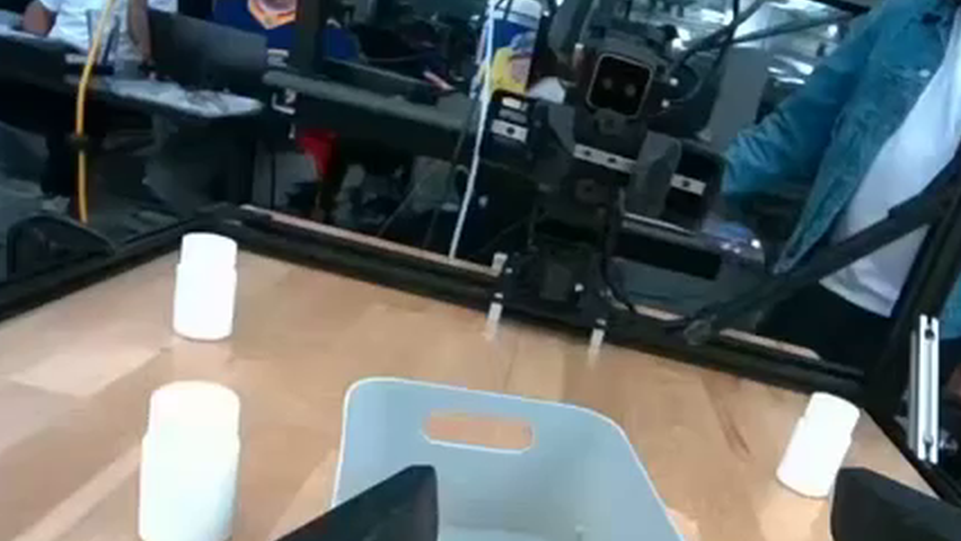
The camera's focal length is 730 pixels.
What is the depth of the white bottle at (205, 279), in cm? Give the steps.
Real size ≈ 7.6 cm
Edge pixels: (205, 235), (205, 339)
Size in pixels = 339 - 235 = 104 px
Depth = focal length * real size / size in pixels = 730 * 7.6 / 104 = 53.3 cm
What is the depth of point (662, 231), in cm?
109.3
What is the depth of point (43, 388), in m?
0.423
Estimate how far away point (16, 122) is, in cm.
230.1
